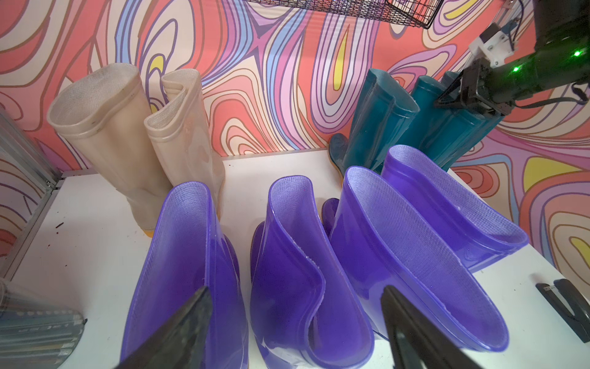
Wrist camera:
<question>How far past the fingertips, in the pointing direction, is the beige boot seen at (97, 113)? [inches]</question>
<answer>For the fingertips to be even with the beige boot seen at (97, 113), the arm must advance 7.3 inches.</answer>
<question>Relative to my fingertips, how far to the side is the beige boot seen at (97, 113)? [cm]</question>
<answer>The TCP must translate sideways to align with the beige boot seen at (97, 113), by 23.1 centimeters left.</answer>
